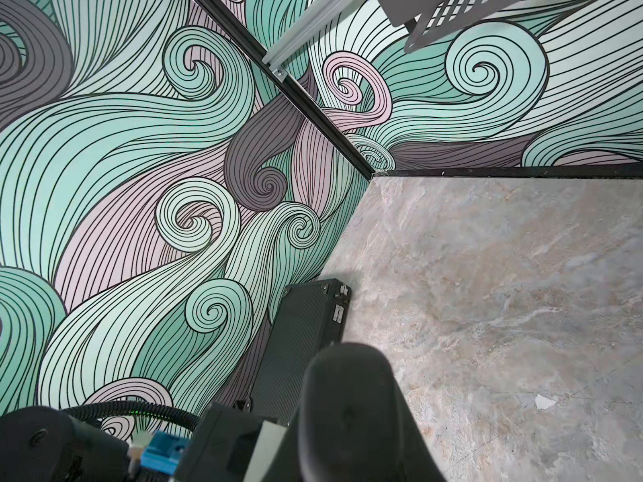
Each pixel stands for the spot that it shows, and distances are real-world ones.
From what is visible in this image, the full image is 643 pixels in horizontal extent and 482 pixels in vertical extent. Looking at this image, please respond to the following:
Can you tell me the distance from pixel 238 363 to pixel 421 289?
1.790 feet

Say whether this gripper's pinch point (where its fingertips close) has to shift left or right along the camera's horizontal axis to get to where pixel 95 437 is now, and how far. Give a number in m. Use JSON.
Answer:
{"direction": "left", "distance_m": 0.128}

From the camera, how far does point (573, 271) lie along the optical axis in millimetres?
340

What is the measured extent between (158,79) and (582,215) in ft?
2.640

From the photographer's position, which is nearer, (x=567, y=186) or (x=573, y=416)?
(x=573, y=416)

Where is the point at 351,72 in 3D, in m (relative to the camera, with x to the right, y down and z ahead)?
(0.065, -0.320, 0.545)

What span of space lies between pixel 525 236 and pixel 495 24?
0.288 metres

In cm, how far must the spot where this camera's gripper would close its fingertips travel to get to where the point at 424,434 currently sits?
38.5

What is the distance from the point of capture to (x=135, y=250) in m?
0.622

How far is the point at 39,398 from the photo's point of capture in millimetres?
585

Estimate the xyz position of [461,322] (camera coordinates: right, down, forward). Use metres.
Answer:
(0.228, 0.124, 0.419)

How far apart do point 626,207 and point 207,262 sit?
0.784 meters

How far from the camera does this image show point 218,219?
0.689 m

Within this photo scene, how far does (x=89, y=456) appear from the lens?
152mm

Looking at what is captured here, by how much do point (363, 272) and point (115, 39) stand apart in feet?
2.171

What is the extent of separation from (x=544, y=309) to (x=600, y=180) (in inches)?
8.06

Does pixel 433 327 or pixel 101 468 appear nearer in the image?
pixel 101 468

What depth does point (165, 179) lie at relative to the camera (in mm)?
627

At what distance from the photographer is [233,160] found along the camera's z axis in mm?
685

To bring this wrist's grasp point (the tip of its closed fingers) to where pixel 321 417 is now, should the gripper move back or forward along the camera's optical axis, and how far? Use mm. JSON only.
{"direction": "back", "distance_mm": 29}

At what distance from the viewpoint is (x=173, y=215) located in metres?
0.644

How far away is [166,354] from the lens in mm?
681

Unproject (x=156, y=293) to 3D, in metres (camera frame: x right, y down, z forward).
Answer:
(-0.367, 0.111, 0.653)

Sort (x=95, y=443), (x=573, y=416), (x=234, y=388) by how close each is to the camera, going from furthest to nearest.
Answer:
(x=234, y=388)
(x=573, y=416)
(x=95, y=443)

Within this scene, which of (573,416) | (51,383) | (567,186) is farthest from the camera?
(51,383)

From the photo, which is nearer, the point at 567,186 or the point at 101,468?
the point at 101,468

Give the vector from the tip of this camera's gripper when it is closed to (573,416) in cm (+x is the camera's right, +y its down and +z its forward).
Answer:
(27.4, 13.5, 18.4)
